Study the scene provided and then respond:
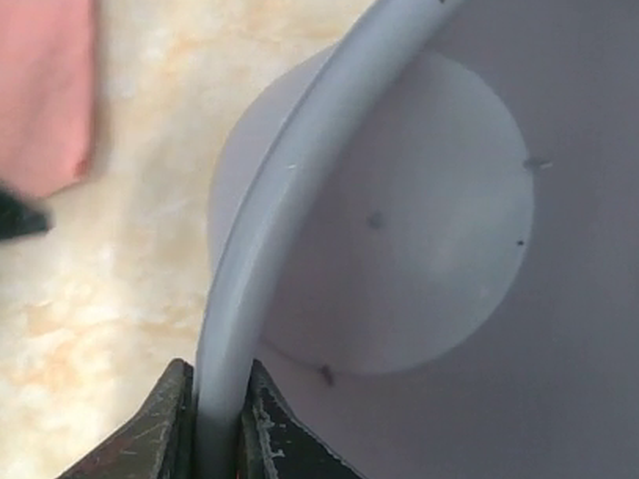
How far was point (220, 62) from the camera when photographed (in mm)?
534

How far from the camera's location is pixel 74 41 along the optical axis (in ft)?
1.806

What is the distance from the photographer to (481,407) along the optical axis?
0.199m

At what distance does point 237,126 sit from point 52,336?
22.5cm

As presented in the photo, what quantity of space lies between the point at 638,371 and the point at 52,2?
54.1 cm

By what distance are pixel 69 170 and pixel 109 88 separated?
8.0cm

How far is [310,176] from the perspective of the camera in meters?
0.102

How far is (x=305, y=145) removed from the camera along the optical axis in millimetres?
101

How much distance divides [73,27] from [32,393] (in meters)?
0.304

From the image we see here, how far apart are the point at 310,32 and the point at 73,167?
21.2 cm

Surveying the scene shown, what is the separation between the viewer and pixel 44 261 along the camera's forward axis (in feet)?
1.777

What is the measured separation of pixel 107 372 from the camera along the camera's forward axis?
508mm

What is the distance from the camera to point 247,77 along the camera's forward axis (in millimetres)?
525

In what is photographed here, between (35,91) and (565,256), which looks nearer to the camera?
(565,256)

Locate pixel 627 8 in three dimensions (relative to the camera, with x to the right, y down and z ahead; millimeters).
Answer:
(68, -51, 163)

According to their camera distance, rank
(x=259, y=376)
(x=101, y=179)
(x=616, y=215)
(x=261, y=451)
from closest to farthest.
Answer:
(x=261, y=451) < (x=259, y=376) < (x=616, y=215) < (x=101, y=179)

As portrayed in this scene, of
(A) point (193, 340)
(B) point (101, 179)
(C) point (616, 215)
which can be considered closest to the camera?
(C) point (616, 215)

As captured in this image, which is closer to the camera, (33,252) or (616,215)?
(616,215)

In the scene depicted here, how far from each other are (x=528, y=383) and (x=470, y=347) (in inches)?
0.74

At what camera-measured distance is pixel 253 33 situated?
53.1 centimetres

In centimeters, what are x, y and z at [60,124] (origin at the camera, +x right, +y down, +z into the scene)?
(-21.1, -9.4, 53.7)

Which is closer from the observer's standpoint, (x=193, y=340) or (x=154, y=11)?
(x=193, y=340)

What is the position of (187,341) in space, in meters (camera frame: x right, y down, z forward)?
(-0.099, 0.076, 0.496)
